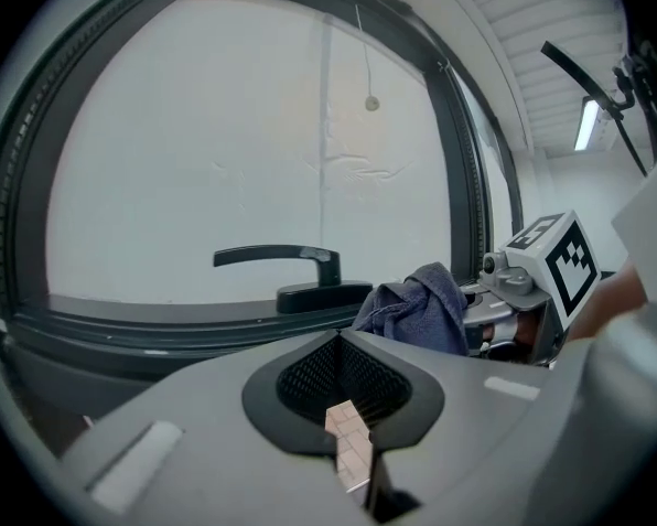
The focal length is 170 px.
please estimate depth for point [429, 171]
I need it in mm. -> Roughly 330 millimeters.
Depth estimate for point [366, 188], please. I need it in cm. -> Maybe 24.5 centimeters.
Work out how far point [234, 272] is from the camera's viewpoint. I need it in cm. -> About 17.3 centimeters.
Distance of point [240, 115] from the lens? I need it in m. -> The depth is 0.152 meters.
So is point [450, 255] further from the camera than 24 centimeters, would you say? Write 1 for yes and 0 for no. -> 1
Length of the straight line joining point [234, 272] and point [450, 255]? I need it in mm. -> About 488 millimeters apart.
